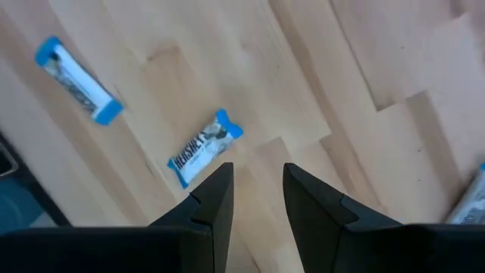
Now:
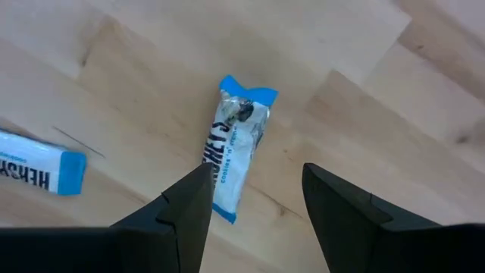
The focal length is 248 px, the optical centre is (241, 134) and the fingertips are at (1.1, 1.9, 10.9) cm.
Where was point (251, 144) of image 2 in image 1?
[216, 152]
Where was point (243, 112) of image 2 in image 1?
[220, 134]
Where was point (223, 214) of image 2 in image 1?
[181, 182]
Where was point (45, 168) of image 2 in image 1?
[97, 104]
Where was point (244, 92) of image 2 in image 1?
[227, 123]
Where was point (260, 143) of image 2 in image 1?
[221, 154]
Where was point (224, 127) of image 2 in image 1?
[206, 136]
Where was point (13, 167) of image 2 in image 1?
[79, 93]
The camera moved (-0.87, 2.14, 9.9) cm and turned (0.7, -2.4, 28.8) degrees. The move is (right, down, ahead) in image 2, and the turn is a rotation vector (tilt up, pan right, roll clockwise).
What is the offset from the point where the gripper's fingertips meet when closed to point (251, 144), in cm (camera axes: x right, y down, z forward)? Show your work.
Same point in image 1: (216, 152)
Lens distortion: small
Corrected for the turn = (216, 152) rotated by (-0.7, 2.4, -28.8) degrees = (238, 162)
Shift in y = 162 − 144 = 18 px
Pixels from centre = 162 − 134 = 28 px
Depth = (focal length × move down − pixels from centre × move ahead) / shift = (248 × 2.14 − 28 × 9.9) / 18 = (530.72 − 277.2) / 18 = 253.52 / 18 = 14.1 cm
Right of the camera = (x − centre x) × depth / focal length = (251 − 241) × 14.1 / 248 = 0.6 cm
Down from the camera = (y − centre y) × depth / focal length = (144 − 134) × 14.1 / 248 = 0.6 cm
From the fingertips = (right, down, depth) − fingertips = (0.6, 0.6, 14.1) − (1.1, 1.9, 10.9) = (-0.5, -1.3, 3.2) cm
Between the fingers? no
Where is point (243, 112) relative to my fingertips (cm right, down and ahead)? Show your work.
Same point in image 1: (220, 134)
Lens distortion: small
Corrected for the turn = (220, 134) rotated by (-0.7, 2.4, -28.8) degrees = (233, 144)
Shift in y = 144 − 112 = 32 px
Pixels from centre = 144 − 134 = 10 px
Depth = (focal length × move down − pixels from centre × move ahead) / shift = (248 × 2.14 − 10 × 9.9) / 32 = (530.72 − 99) / 32 = 431.72 / 32 = 13.5 cm
Right of the camera = (x − centre x) × depth / focal length = (243 − 241) × 13.5 / 248 = 0.1 cm
Down from the camera = (y − centre y) × depth / focal length = (112 − 134) × 13.5 / 248 = -1.2 cm
From the fingertips = (right, down, depth) − fingertips = (0.1, -1.2, 13.5) − (1.1, 1.9, 10.9) = (-1.0, -3.1, 2.6) cm
Between the fingers? no
